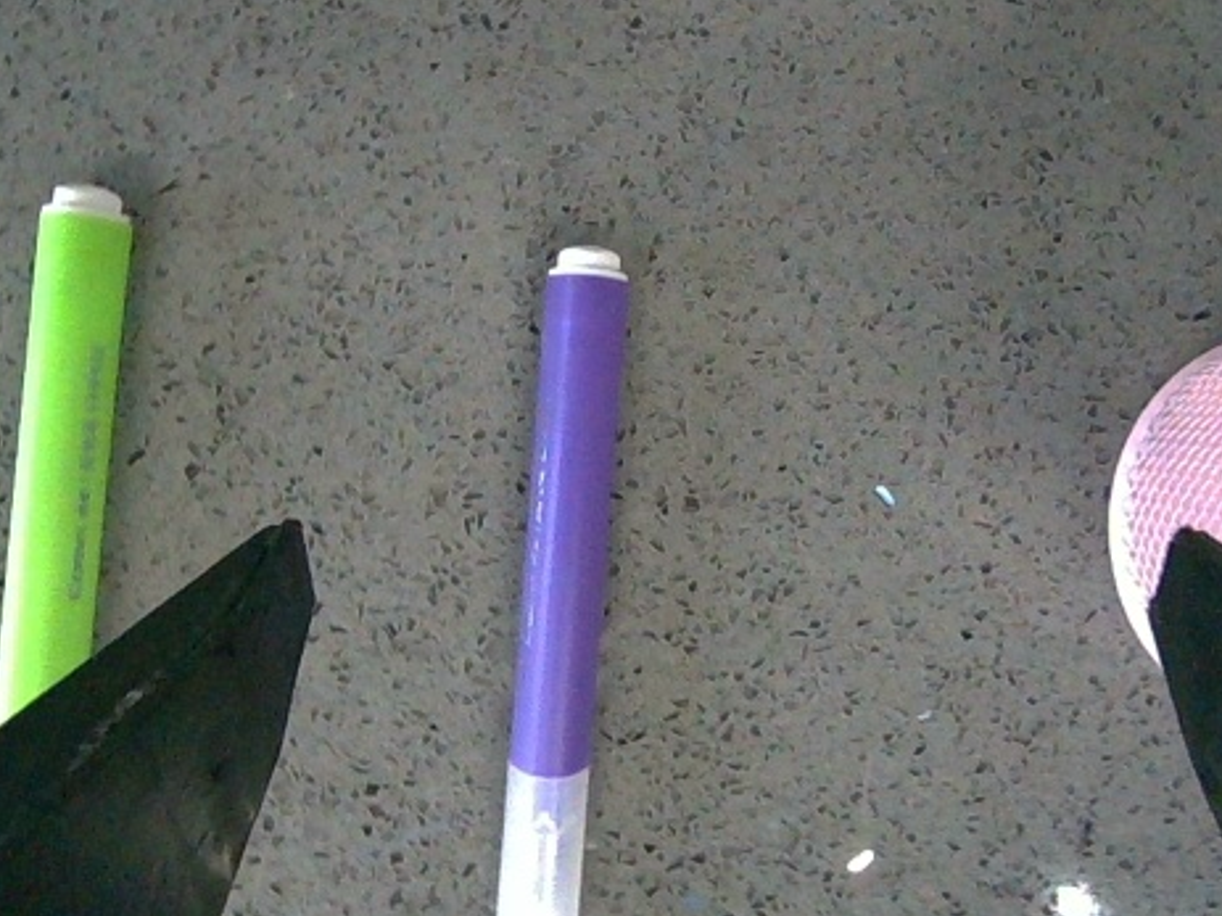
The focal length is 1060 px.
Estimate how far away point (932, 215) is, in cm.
22.1
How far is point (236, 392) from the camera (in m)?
0.205
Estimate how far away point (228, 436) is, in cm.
20.5
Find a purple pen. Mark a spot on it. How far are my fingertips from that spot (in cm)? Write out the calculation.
Where the fingertips would meet: pixel (719, 570), depth ~ 10.2 cm
Purple pen: pixel (587, 299), depth ~ 20.0 cm
Ahead = object depth - fingertip depth = 20.0 - 10.2 = 9.8 cm
Right of the fingertips ~ -1.6 cm
Down from the fingertips ~ -3.1 cm
Total distance = sqrt(ahead**2 + right**2 + down**2) = sqrt(9.8**2 + (-1.6)**2 + (-3.1)**2) = 10.4 cm
